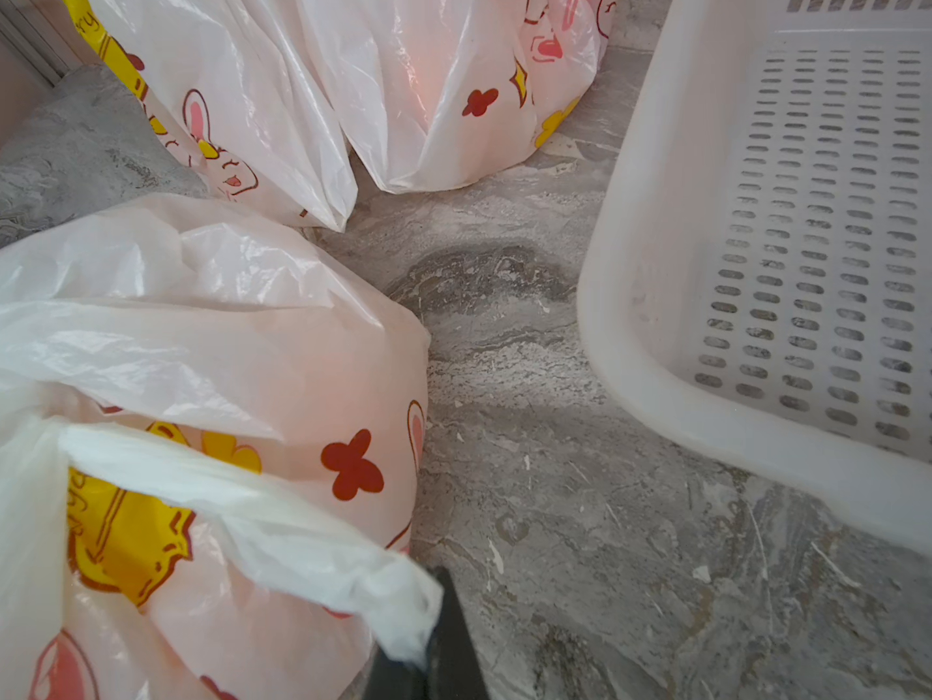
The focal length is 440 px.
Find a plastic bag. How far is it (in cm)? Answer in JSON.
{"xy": [456, 48], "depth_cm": 21.6}
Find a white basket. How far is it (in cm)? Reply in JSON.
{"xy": [829, 279], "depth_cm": 21.1}
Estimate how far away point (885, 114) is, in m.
0.244
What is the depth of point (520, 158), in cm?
28.2
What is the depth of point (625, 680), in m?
0.164
